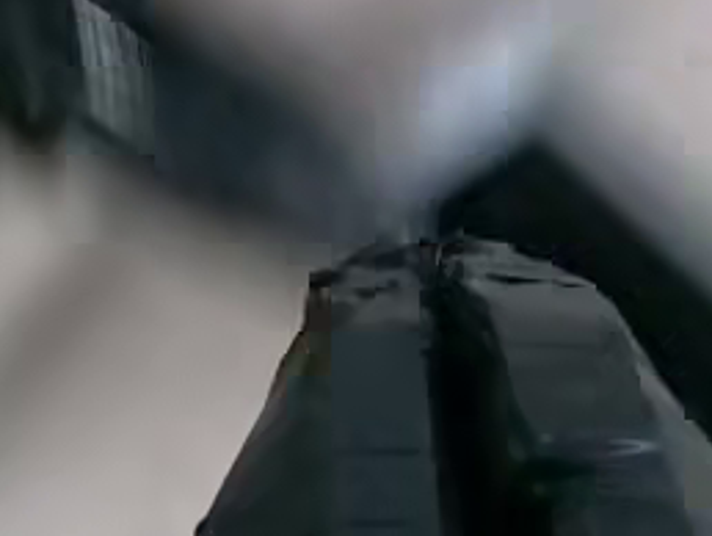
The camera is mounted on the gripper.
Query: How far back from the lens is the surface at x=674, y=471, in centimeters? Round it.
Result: 7 centimeters.
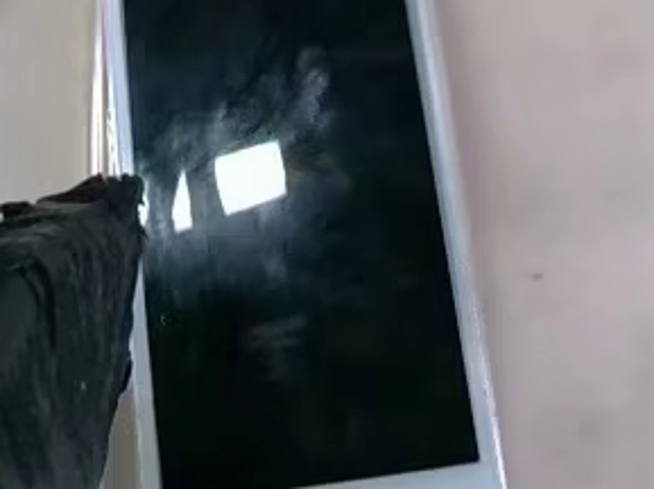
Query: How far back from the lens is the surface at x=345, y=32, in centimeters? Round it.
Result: 15 centimeters.
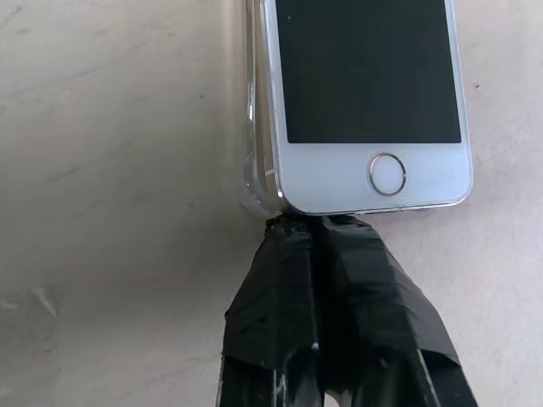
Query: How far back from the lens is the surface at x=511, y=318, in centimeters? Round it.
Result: 13 centimeters.
